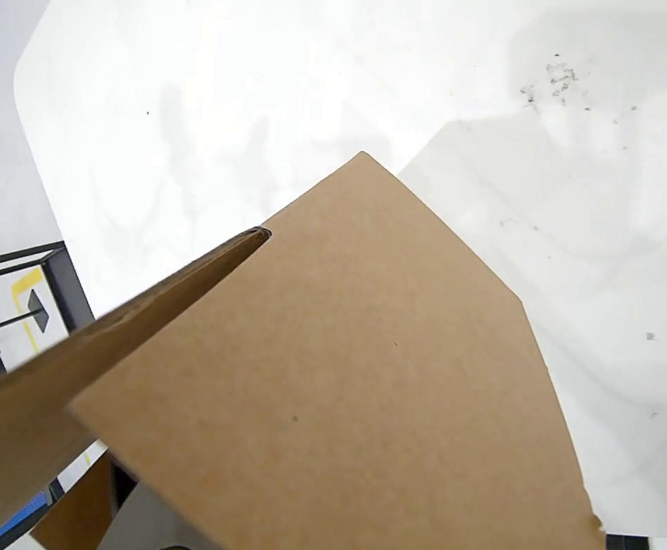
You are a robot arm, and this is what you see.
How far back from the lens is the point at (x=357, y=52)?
19.2 cm

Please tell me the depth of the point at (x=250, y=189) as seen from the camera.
26.8 cm

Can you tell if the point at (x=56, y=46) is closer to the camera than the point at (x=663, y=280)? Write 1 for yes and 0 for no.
0

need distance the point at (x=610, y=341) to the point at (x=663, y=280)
4.2 cm

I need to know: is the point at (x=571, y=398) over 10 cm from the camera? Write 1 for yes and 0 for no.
1

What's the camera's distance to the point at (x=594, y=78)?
14.8 cm

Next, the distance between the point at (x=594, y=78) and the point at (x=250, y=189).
23.2 cm

